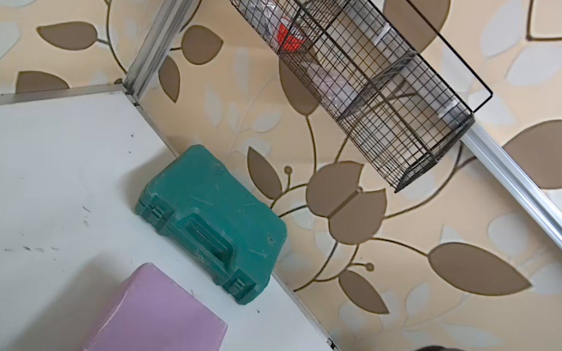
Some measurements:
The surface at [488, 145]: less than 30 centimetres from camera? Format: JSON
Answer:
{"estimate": false}
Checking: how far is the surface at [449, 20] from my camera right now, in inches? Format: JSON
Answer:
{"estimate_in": 21.9}
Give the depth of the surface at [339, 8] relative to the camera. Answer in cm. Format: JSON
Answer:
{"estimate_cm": 58.5}
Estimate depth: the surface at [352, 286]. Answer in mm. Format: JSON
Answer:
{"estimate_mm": 732}
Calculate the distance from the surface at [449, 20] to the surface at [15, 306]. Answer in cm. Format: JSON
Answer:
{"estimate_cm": 65.7}
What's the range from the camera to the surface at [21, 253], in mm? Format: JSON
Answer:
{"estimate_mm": 449}
